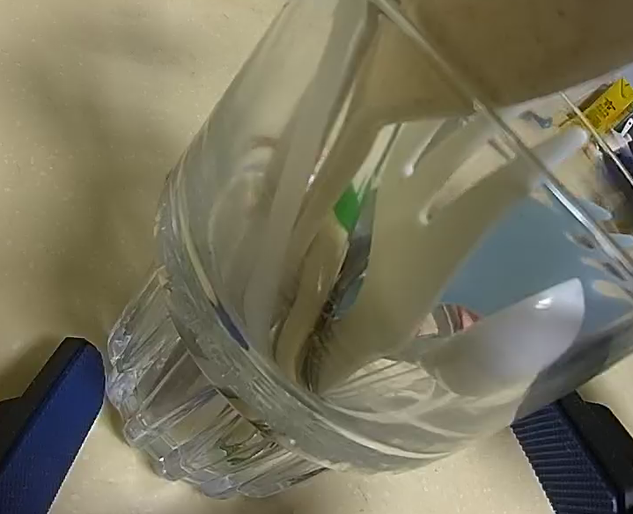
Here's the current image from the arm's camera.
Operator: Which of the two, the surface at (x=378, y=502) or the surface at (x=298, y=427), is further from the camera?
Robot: The surface at (x=378, y=502)
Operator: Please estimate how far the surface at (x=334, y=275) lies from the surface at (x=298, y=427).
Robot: 24 millimeters
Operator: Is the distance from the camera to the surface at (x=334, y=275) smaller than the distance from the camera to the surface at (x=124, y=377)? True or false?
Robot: True
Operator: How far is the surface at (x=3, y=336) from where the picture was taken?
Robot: 113 millimeters
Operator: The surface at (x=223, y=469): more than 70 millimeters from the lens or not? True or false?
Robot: True
